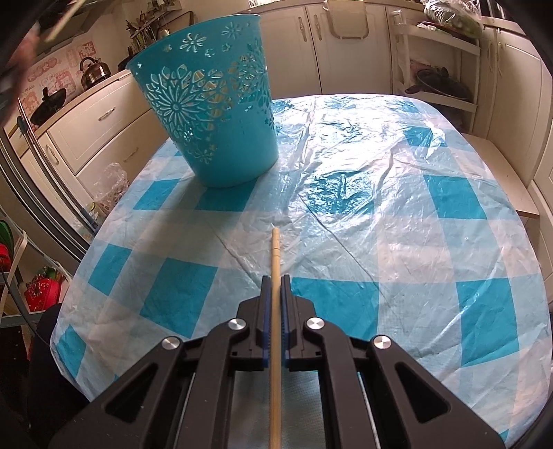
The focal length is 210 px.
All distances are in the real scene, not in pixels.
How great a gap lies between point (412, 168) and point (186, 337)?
261mm

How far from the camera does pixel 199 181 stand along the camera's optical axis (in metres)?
0.234

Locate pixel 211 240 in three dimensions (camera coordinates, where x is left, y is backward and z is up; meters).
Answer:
(0.057, -0.181, -0.008)

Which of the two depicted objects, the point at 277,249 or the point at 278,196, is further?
the point at 278,196

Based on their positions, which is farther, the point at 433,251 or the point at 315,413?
the point at 433,251

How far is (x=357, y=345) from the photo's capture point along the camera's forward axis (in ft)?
0.237

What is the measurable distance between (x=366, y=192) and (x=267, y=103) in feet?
0.425

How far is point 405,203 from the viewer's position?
0.530 ft

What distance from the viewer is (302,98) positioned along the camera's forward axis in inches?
14.15

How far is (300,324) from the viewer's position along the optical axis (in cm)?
8.2

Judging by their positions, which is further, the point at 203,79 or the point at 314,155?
the point at 314,155

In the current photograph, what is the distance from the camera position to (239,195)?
0.212 m

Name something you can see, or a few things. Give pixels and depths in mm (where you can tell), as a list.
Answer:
- wire rack [401, 55]
- blue-and-white checked plastic cloth [380, 214]: 161 mm
- teal basket [214, 114]: 155 mm

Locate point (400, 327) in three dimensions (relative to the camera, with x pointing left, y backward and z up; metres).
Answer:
(-0.076, -0.104, -0.058)

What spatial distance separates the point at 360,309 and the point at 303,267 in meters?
0.049

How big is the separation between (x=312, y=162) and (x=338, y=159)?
0.029 meters

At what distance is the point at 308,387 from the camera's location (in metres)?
0.096

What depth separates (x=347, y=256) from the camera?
145 millimetres
